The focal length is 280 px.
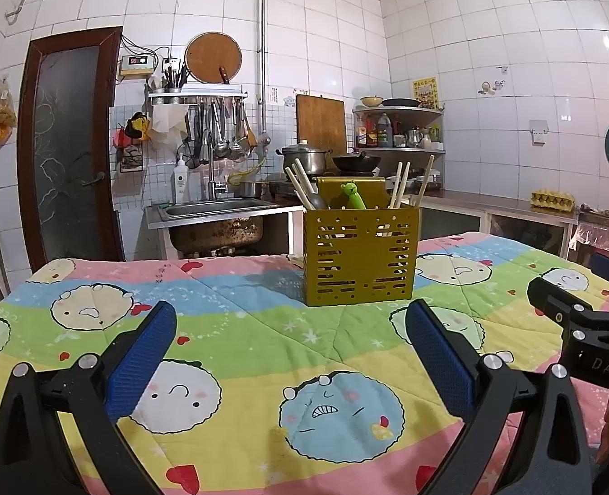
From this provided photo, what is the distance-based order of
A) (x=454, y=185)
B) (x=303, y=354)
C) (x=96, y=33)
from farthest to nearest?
(x=454, y=185)
(x=96, y=33)
(x=303, y=354)

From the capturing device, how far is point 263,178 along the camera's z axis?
1734 millimetres

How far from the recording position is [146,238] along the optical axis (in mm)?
1454

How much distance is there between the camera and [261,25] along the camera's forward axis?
1.45 m

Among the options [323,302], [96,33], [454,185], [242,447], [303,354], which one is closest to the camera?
[242,447]

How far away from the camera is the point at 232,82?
149.4 cm

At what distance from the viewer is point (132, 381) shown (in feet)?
0.21

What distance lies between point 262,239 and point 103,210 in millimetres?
951

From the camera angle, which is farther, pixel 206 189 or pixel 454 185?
pixel 454 185

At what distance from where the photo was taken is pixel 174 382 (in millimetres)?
214

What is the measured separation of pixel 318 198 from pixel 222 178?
133.5 centimetres

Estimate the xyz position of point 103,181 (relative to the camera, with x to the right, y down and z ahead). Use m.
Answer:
(-1.126, -0.352, 1.239)

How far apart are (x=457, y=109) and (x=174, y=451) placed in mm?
2429

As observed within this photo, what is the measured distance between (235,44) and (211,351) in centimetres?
183.8

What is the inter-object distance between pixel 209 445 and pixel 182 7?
205.6 cm

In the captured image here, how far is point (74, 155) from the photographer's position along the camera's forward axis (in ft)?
3.63

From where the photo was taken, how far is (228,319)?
324 millimetres

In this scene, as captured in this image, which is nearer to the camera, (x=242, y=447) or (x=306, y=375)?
(x=242, y=447)

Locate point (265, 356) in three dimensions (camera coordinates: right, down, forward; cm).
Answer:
(-3.8, 11.0, 26.5)

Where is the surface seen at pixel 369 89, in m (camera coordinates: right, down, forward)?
(0.589, -1.366, 2.114)

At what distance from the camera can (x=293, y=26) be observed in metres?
1.60

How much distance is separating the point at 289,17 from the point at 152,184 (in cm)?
156.6

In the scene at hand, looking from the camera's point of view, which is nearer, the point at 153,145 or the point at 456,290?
the point at 456,290
